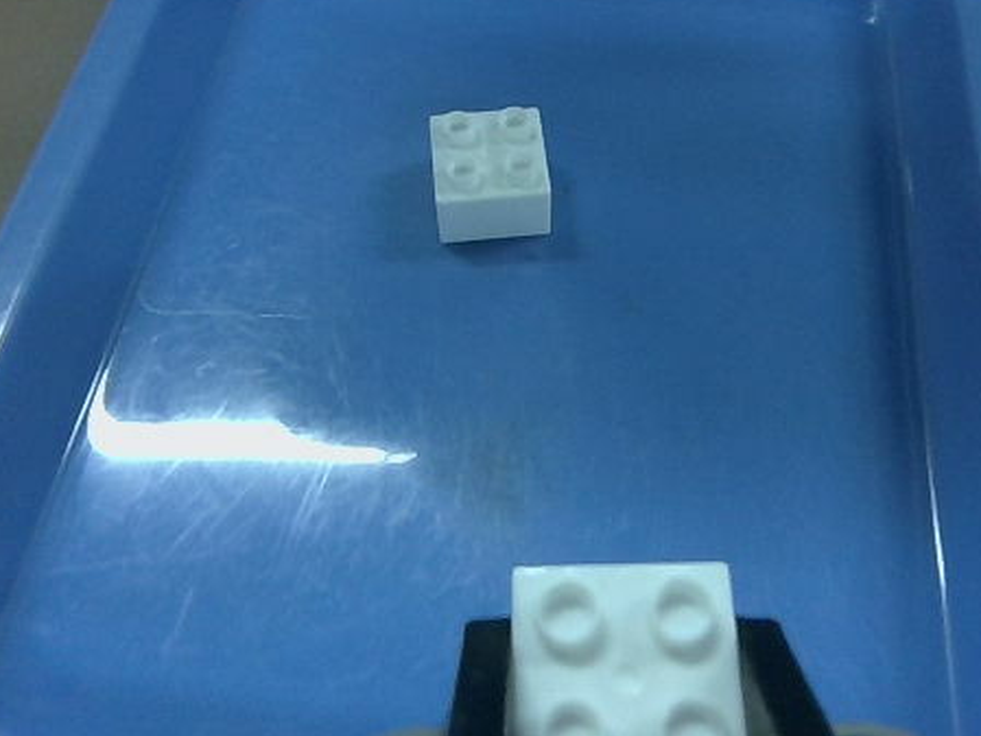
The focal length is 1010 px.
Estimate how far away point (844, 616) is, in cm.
23.9
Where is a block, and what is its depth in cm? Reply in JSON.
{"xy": [625, 710], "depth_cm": 13.6}
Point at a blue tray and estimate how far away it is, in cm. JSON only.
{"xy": [243, 437], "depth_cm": 26.0}
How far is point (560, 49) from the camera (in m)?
0.340
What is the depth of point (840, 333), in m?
0.282
